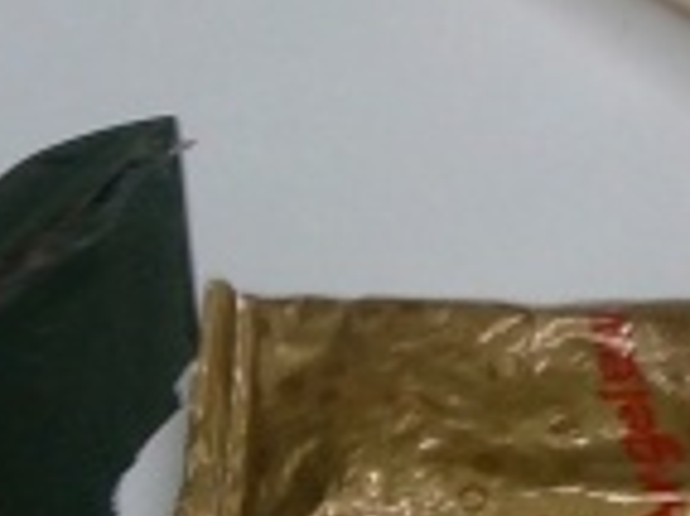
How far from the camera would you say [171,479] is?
24.5cm

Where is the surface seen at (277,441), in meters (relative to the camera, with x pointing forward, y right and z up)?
(0.222, -0.012, -0.036)

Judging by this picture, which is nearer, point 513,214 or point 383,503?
point 383,503

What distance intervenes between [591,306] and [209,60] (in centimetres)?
16.2

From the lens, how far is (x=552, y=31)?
1.153 feet

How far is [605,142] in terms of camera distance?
1.027 feet

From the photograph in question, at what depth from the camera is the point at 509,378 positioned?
22.5cm

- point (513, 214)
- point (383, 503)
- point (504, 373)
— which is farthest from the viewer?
point (513, 214)

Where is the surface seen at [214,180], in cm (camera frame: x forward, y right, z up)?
(30.7, -3.5, 2.2)

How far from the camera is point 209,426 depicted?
22.8 cm

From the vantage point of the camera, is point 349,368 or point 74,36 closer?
point 349,368

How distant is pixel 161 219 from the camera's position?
83 millimetres

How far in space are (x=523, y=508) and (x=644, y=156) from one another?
0.467ft

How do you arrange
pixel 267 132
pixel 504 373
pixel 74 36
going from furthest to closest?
pixel 74 36 > pixel 267 132 > pixel 504 373

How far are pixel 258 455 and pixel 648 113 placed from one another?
0.566ft

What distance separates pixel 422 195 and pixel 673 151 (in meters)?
0.08

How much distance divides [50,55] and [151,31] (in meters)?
0.03

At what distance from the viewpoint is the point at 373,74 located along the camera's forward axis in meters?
0.34

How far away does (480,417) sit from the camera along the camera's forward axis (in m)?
0.22

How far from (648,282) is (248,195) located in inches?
4.46

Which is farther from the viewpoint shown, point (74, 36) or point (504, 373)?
point (74, 36)

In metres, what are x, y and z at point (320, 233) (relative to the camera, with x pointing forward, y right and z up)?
(0.293, -0.005, 0.007)

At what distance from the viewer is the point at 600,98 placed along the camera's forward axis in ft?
1.07
